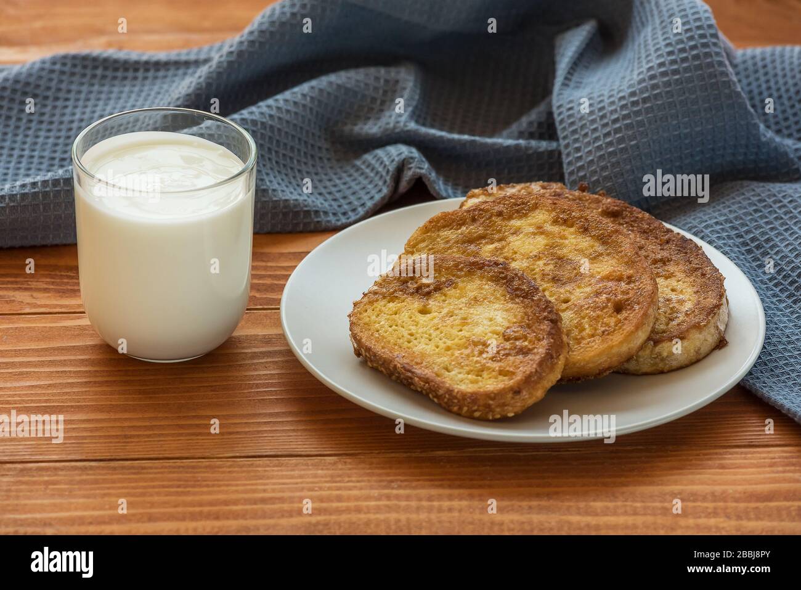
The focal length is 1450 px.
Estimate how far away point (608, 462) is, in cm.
61.3
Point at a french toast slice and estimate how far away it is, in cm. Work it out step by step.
Location: (670, 269)
Opposite edges: (528, 183), (723, 344)
Apparent size = sqrt((723 - 528)**2 + (344 - 183)**2) = 253 px
True size ~ 11.7 cm
Depth = focal length * true size / apparent size = 1450 * 11.7 / 253 = 67.1 cm
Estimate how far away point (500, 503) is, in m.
0.594
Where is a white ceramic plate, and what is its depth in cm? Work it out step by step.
Location: (393, 399)
Opposite edges: (281, 311), (734, 383)
Apparent size = sqrt((734 - 281)**2 + (383 - 311)**2) = 459 px
True size ~ 20.2 cm
Depth = focal length * true size / apparent size = 1450 * 20.2 / 459 = 63.8 cm
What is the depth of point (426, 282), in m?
0.657
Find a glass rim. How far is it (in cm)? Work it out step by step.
Location: (170, 110)
Opposite edges: (72, 143), (258, 150)
Apparent size = sqrt((258 - 72)**2 + (150 - 143)**2) = 186 px
True size ~ 8.1 cm
Depth = focal length * true size / apparent size = 1450 * 8.1 / 186 = 63.1 cm
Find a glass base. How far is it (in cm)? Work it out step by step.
Location: (161, 360)
Opposite edges: (126, 355), (203, 355)
Apparent size = 203 - 126 = 77 px
True size ~ 3.5 cm
Depth = focal length * true size / apparent size = 1450 * 3.5 / 77 = 65.9 cm
